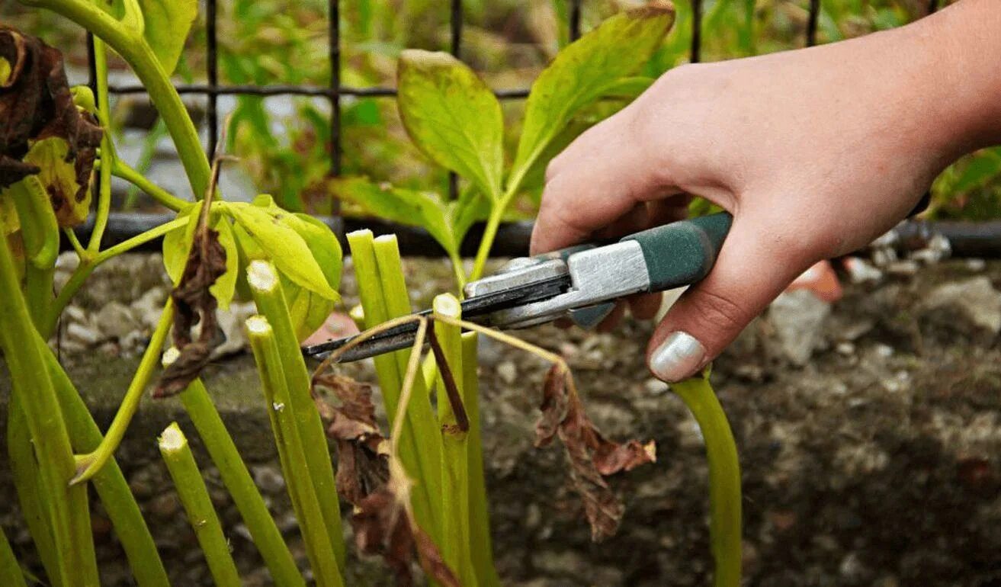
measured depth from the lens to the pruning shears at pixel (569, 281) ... 54.1 cm
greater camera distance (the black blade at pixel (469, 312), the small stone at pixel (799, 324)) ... The small stone
